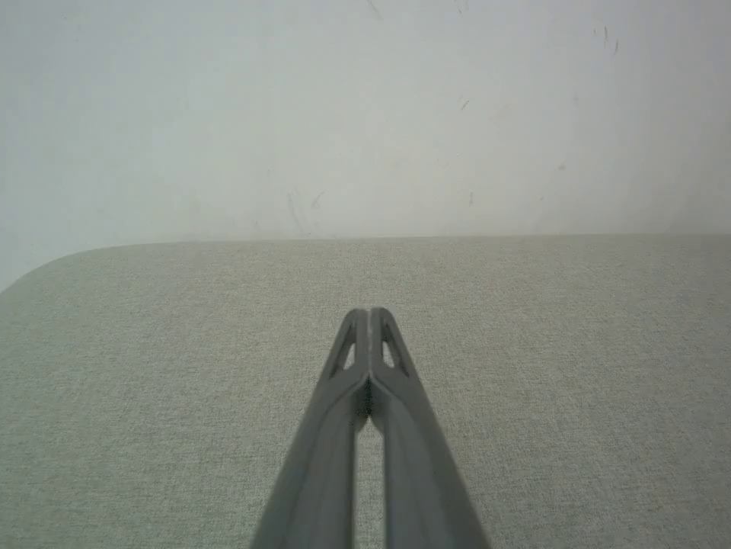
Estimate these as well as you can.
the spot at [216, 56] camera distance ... 0.452 metres
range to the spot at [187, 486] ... 0.201 metres
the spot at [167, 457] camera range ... 0.214 metres
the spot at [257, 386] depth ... 0.250 metres
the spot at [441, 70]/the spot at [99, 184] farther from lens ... the spot at [99, 184]
